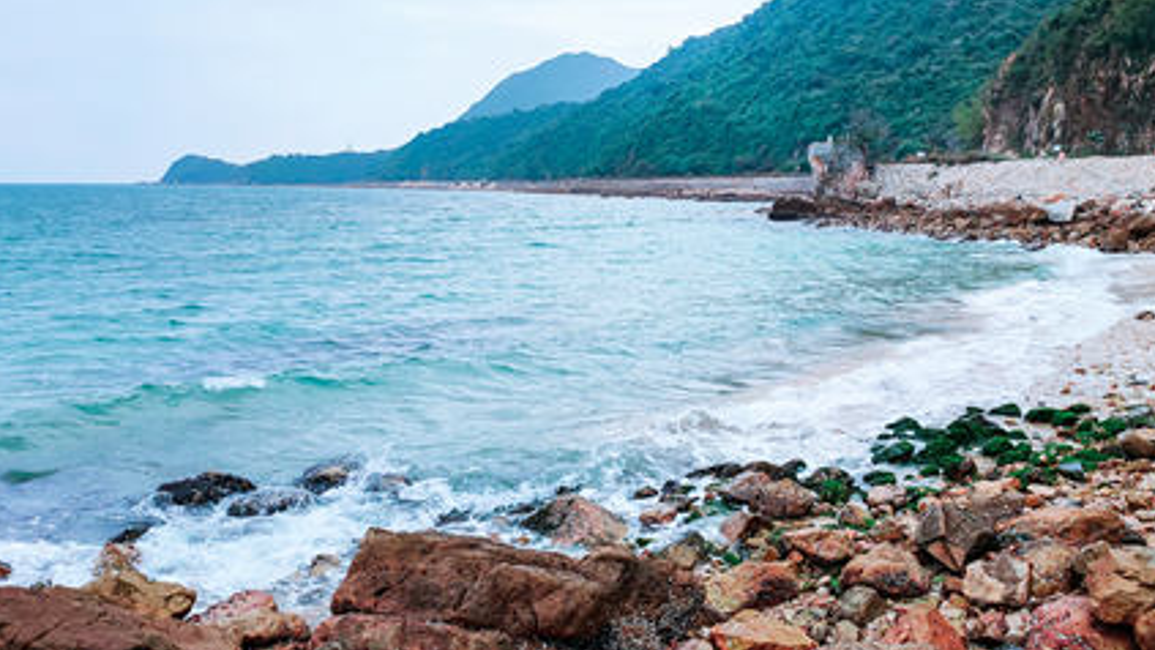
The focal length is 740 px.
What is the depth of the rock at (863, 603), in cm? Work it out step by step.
Opposite edges: (835, 606), (885, 606)
Physical size ≈ 26.3 cm
Size in the image = 885 - 835 = 50 px
Distance from the camera = focal length * physical size / size in the image = 740 * 26.3 / 50 = 389.2 cm
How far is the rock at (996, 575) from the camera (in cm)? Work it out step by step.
Opposite edges: (961, 580), (1032, 580)
Physical size ≈ 36.8 cm
Size in the image = 1032 - 961 = 71 px
Distance from the camera = focal length * physical size / size in the image = 740 * 36.8 / 71 = 383.5 cm
